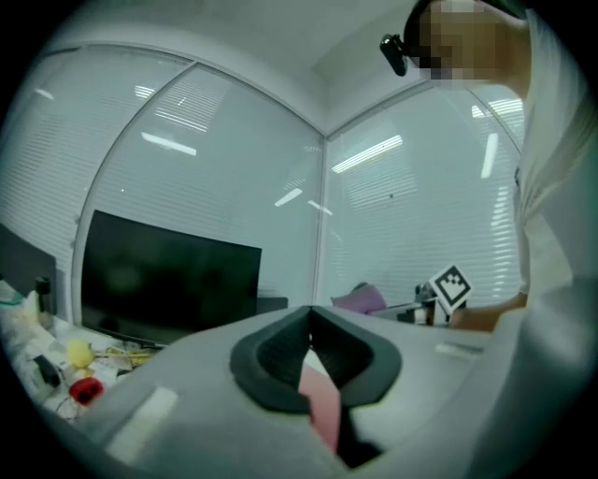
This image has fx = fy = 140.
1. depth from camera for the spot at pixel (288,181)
Roughly 87.6 cm.
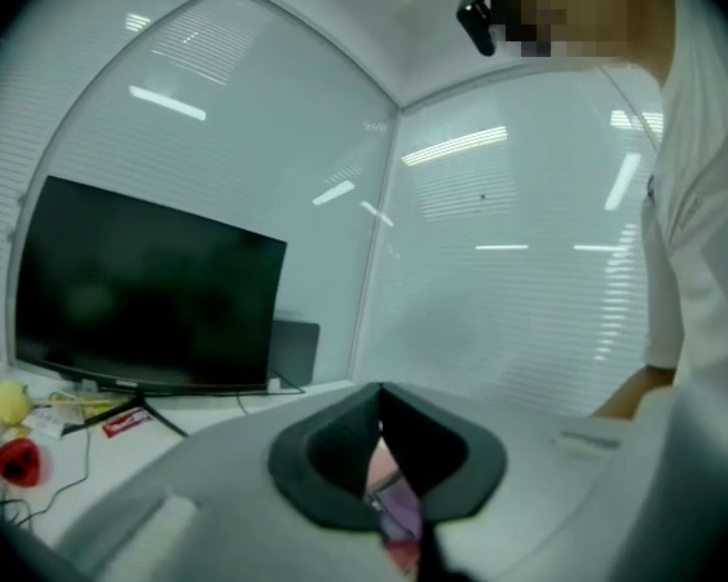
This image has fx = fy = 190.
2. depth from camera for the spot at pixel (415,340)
Roughly 72.4 cm.
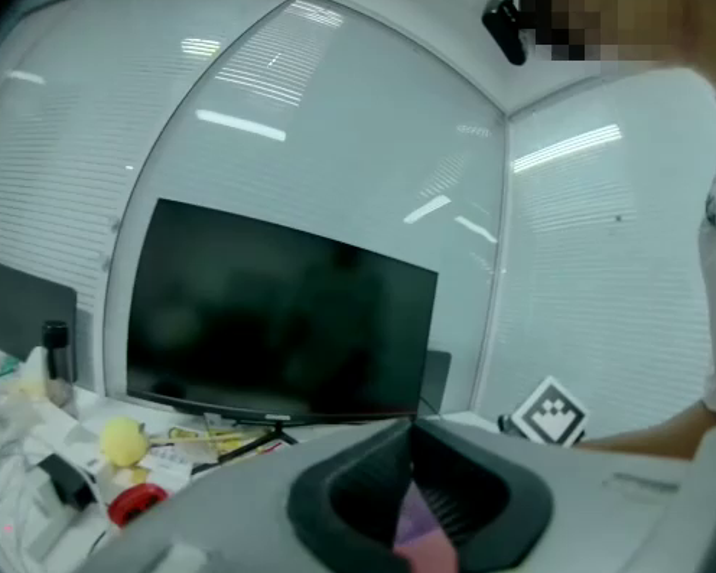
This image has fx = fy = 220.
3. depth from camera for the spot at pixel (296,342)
Roughly 41.3 cm.
